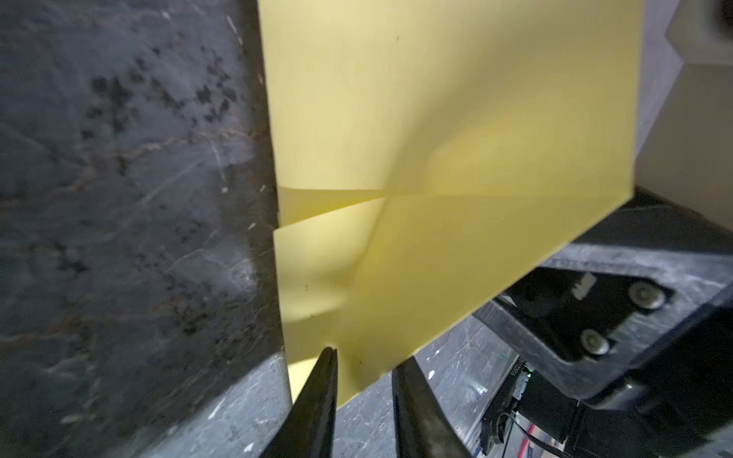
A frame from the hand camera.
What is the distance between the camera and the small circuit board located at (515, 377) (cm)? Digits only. 35
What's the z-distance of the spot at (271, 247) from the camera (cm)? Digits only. 9
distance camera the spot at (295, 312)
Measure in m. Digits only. 0.10
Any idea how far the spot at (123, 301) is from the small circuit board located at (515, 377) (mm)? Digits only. 434
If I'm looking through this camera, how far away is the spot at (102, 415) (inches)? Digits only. 3
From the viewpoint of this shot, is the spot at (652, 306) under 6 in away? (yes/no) Yes.
